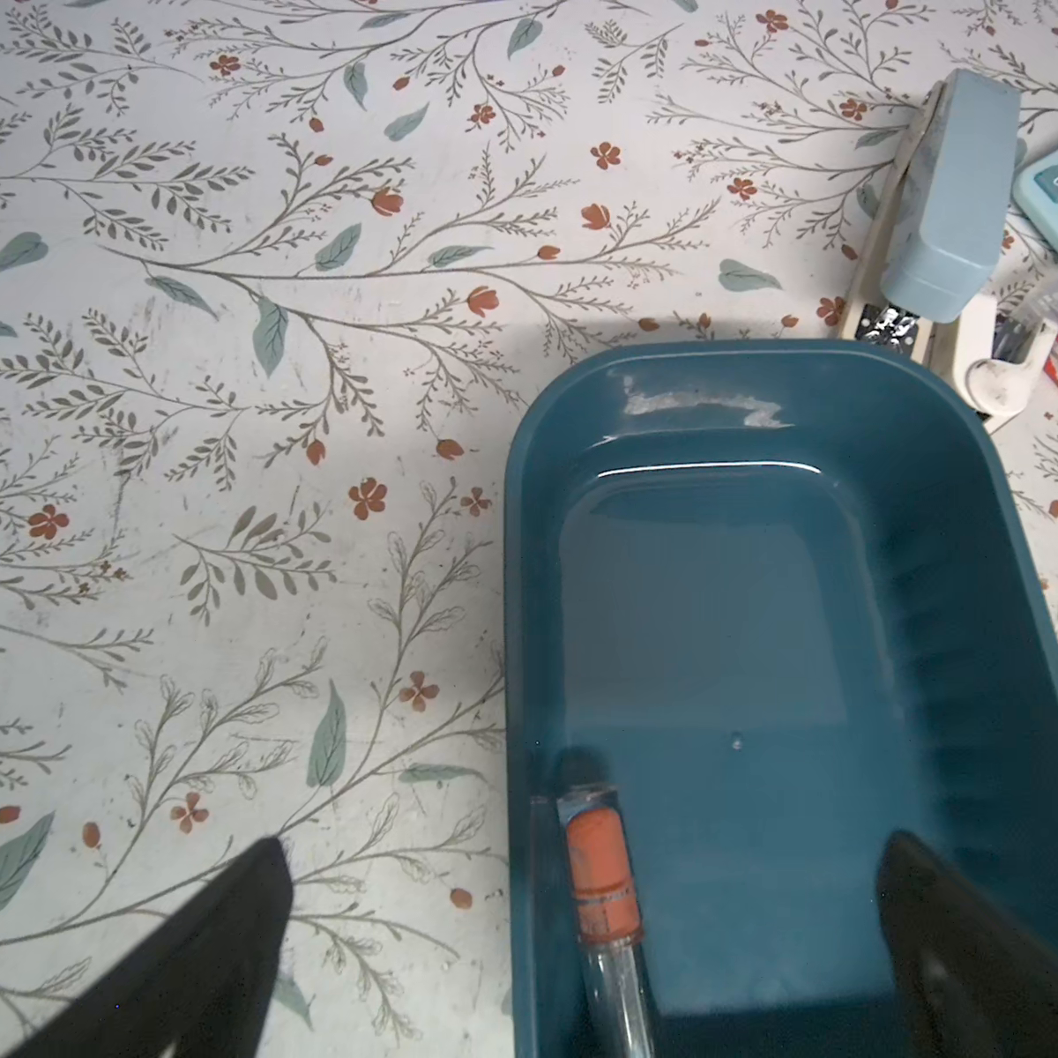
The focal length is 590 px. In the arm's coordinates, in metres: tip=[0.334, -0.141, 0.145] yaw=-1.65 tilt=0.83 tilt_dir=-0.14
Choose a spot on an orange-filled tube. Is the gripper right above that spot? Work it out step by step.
Orange-filled tube: at (602, 881)
Going straight down, the gripper lands at: (557, 815)
Error right in the picture ~ 0.014 m
Error up in the picture ~ -0.018 m
Picture right, in the arm's axes = (cos(yaw), sin(yaw)) = (cos(-1.65), sin(-1.65)) = (-0.079, -0.997)
Picture up, in the arm's axes = (-sin(yaw), cos(yaw)) = (0.997, -0.079)
Move = error right * picture right + error up * picture up = 0.014 * (-0.079, -0.997) + (-0.018) * (0.997, -0.079) = (-0.019, -0.013) m
New position = tip + move = (0.334, -0.141) + (-0.019, -0.013) = (0.315, -0.154) m
Distance to move = sqrt((-0.019)**2 + (-0.013)**2) = 0.023 m
Lined up (within 0.02 m)? 0.023 >= 0.02, so no
